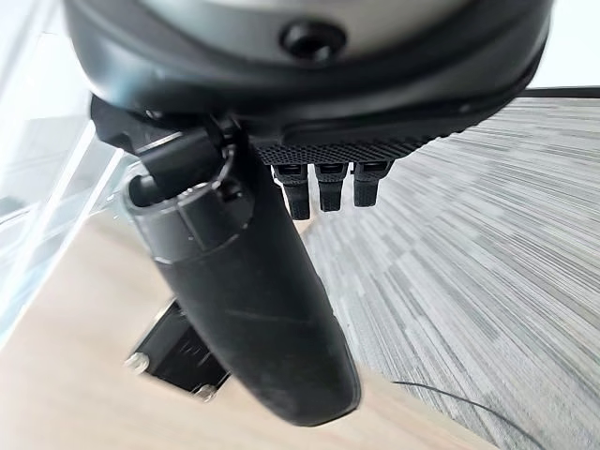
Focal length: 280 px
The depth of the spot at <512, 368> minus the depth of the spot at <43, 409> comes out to 517 mm.
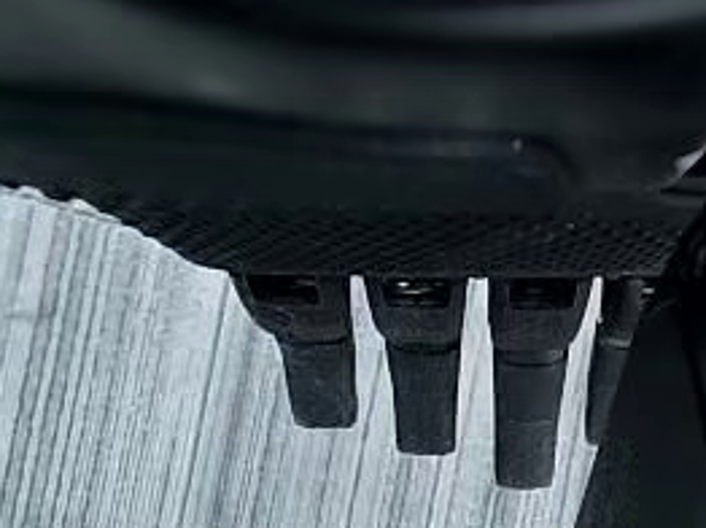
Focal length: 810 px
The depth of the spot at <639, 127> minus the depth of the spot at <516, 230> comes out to -27 mm.
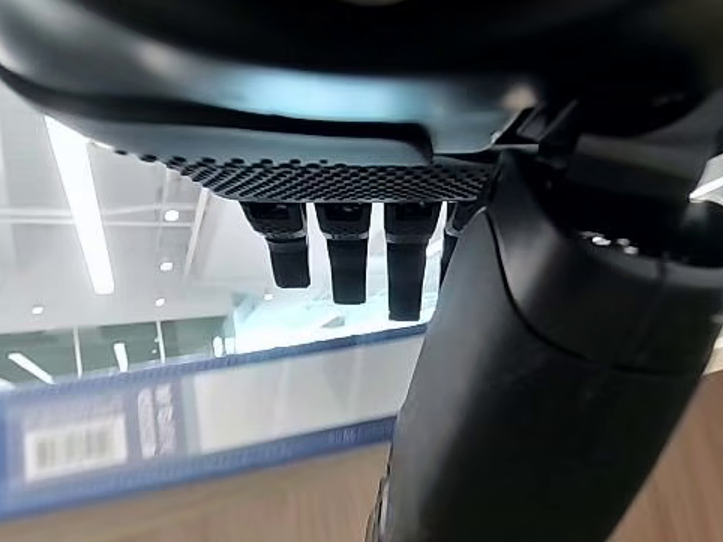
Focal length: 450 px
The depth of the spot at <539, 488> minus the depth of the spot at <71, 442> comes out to -72 mm.
